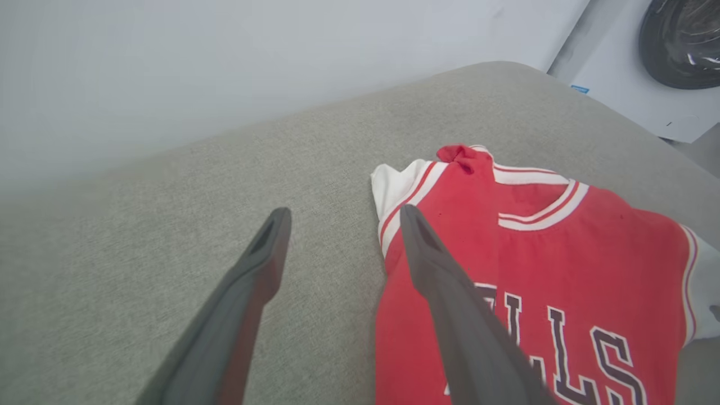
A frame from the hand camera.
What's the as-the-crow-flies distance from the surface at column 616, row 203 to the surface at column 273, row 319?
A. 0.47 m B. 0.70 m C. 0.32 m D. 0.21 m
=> C
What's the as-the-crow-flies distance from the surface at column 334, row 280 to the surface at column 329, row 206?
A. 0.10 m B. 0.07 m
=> B
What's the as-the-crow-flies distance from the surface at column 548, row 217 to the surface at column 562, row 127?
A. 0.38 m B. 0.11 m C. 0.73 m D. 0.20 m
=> D
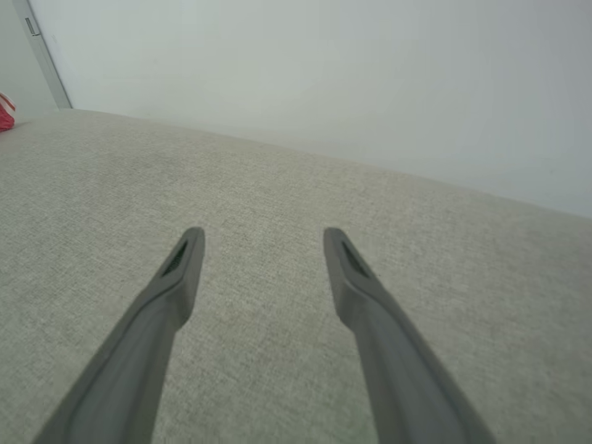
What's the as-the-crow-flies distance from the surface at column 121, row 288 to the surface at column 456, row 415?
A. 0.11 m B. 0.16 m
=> B
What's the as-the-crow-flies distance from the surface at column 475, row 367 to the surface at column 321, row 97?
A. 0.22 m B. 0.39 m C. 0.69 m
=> B
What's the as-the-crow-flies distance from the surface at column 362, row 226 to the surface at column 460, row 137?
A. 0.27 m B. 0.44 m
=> A
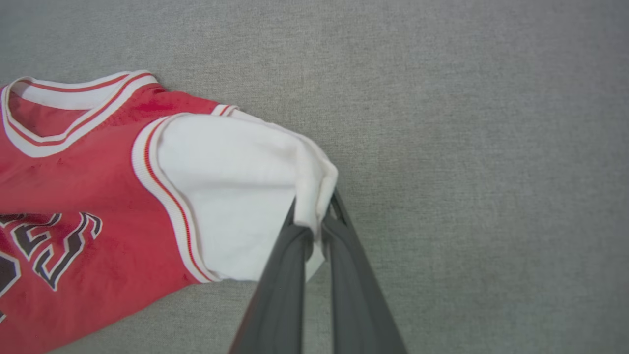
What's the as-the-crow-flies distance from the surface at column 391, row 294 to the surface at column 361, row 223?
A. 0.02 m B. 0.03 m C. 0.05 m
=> C
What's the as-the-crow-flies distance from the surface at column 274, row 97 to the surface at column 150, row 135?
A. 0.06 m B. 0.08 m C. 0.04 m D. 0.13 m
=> B
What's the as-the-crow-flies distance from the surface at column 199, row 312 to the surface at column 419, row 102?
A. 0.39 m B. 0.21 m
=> B
